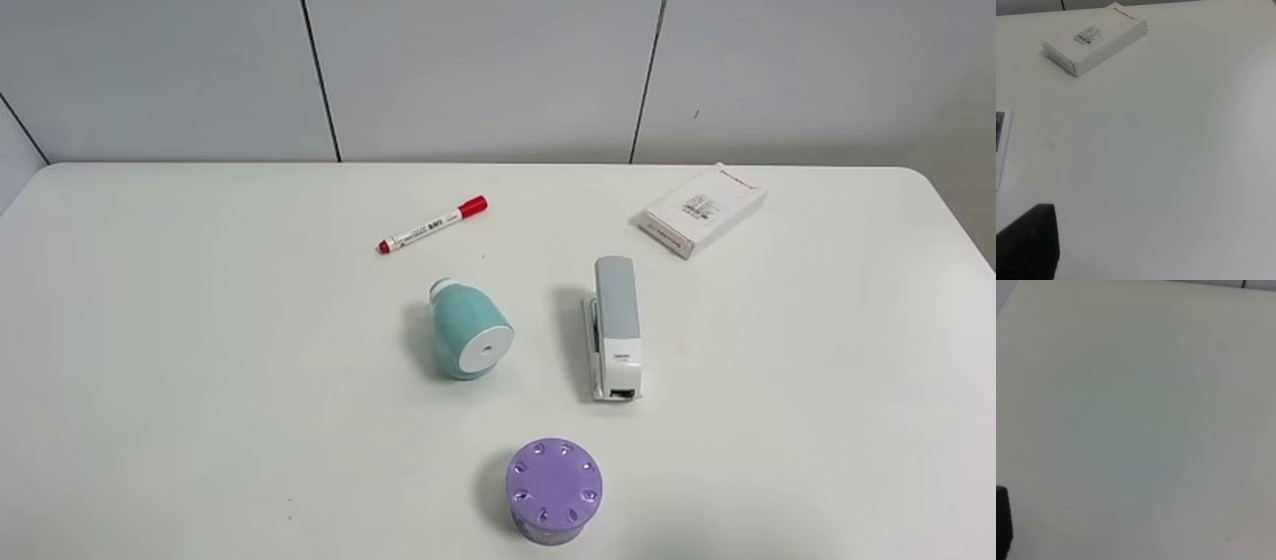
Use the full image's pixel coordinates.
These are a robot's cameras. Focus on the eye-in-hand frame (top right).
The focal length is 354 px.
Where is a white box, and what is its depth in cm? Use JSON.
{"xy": [1095, 38], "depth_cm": 54.8}
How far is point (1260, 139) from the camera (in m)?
0.47
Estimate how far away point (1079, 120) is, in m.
0.49
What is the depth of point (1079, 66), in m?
0.53
